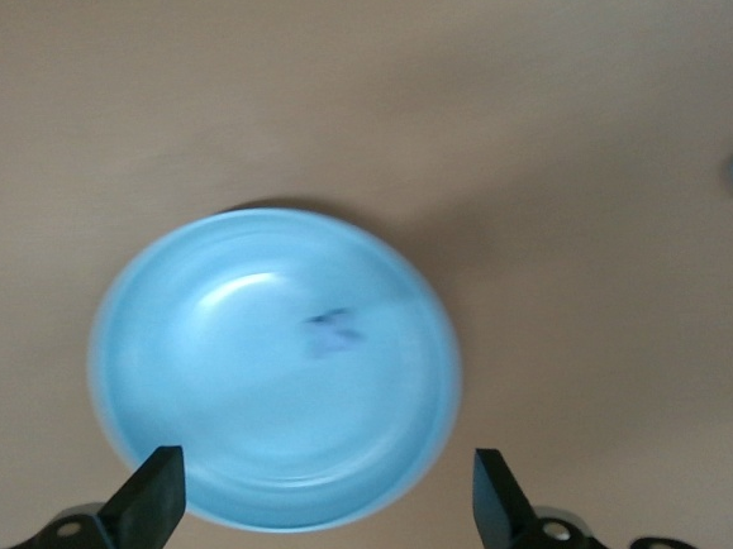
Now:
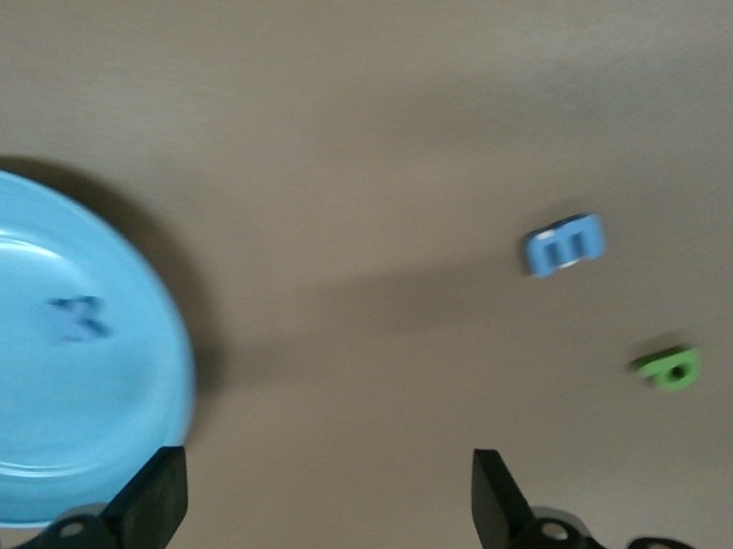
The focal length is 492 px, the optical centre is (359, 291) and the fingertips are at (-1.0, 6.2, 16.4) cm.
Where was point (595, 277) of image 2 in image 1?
out of view
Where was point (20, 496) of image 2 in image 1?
[300, 503]
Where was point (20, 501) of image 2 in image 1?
[303, 508]
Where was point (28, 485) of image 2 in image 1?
[305, 492]
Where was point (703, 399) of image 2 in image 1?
out of view
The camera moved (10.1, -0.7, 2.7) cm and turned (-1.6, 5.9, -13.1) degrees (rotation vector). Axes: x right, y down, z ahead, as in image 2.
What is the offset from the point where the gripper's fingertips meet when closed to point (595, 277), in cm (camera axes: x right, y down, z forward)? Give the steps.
In image 1: out of view, so can't triangulate
Estimated depth ≈ 27.2 cm
Right of the camera = (x - centre x) * depth / focal length = (595 - 359) * 27.2 / 492 = 13.0 cm
Down from the camera = (y - centre y) * depth / focal length = (277 - 291) * 27.2 / 492 = -0.8 cm
From the fingertips = (right, down, depth) - fingertips = (13.0, -0.8, 27.2) - (-1.0, 6.2, 16.4) = (14.0, -7.0, 10.8) cm
Between the fingers? no
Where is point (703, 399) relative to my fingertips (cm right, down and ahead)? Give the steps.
In image 1: out of view, so can't triangulate
Estimated depth ≈ 30.1 cm
Right of the camera ≈ 21.3 cm
Down from the camera ≈ 6.7 cm
From the fingertips = (right, down, depth) - fingertips = (21.3, 6.7, 30.1) - (-1.0, 6.2, 16.4) = (22.3, 0.5, 13.7) cm
Between the fingers? no
